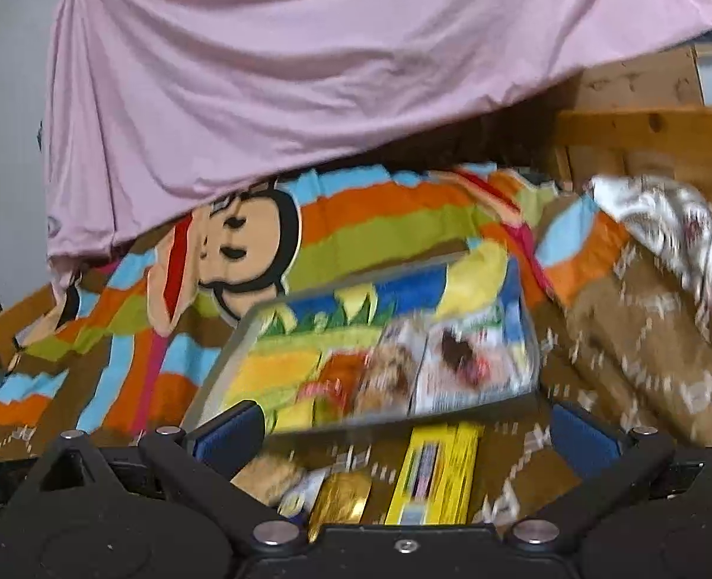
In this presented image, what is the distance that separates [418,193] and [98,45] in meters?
0.95

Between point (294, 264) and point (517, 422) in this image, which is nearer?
point (517, 422)

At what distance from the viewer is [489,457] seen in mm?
276

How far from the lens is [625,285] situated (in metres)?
0.34

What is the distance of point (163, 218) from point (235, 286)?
0.32m

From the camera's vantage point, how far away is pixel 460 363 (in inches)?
14.70

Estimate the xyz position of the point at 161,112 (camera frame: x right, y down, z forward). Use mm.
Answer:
(-447, -394, 874)

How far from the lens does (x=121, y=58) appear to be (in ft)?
2.89

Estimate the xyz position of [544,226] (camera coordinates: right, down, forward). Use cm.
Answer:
(23.1, -7.9, 50.9)

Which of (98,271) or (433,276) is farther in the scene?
(98,271)

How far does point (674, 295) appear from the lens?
264 millimetres

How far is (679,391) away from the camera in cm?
19.4

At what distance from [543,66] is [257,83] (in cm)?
52.3

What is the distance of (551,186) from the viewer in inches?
22.53

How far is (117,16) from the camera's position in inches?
33.60

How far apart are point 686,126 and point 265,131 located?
68.3cm

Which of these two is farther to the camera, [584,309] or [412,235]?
[412,235]
